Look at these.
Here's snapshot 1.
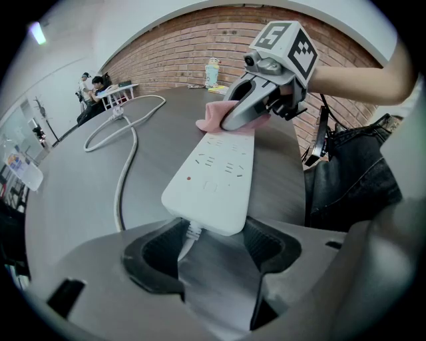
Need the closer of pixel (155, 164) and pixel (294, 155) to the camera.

pixel (155, 164)

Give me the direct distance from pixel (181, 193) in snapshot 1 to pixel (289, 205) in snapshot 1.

152 mm

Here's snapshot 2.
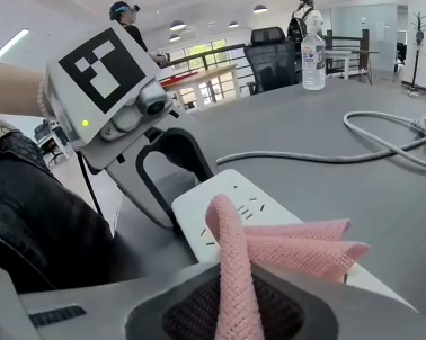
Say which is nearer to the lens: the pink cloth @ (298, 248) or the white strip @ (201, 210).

the pink cloth

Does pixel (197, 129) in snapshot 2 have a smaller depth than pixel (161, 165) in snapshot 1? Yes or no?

no

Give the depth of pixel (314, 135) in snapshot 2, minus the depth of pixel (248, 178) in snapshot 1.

147 mm

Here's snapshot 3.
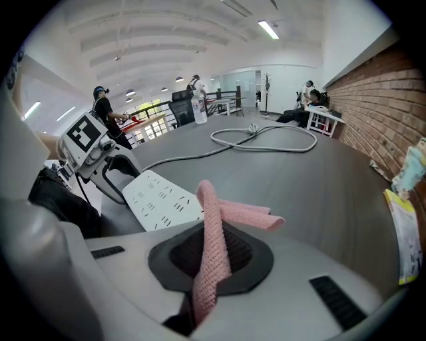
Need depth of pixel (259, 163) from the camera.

231 mm

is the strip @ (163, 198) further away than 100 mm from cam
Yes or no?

yes

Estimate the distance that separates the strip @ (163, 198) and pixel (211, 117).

716 mm

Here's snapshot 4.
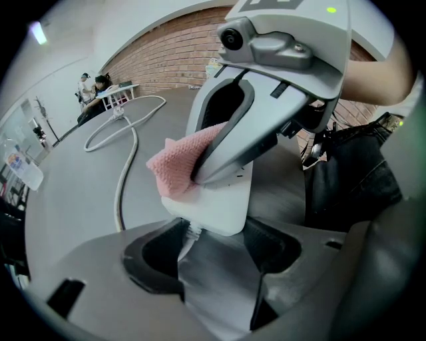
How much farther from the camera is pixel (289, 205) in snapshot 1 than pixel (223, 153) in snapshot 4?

42 mm

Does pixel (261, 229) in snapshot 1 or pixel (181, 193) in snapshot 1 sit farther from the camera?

pixel (181, 193) in snapshot 1

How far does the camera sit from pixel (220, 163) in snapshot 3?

253 mm

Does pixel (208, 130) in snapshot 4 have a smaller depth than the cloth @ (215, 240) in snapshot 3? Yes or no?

no

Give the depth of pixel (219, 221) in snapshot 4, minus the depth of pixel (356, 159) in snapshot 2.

-100 mm

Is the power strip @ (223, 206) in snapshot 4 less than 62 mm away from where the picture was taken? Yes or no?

no

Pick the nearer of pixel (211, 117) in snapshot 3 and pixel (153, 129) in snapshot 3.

pixel (211, 117) in snapshot 3

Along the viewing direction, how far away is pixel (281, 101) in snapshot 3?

3428 mm

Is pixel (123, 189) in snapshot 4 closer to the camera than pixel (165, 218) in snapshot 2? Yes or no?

yes

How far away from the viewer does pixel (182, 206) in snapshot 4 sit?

88 mm

